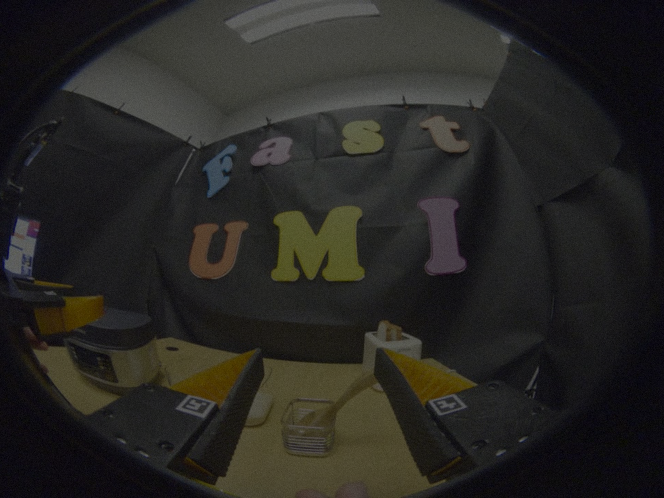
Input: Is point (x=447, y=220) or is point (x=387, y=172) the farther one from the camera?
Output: Point (x=387, y=172).
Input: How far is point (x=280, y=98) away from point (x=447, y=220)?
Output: 88.9 in.
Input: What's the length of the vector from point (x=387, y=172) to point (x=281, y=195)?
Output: 18.2 in.
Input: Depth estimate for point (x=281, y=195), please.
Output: 38.0 in.
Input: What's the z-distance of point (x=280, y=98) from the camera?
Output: 73.7 in.
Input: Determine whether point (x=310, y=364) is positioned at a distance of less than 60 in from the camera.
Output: Yes.
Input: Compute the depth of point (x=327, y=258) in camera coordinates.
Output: 31.7 in.
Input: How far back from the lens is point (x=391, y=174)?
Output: 33.6 in.
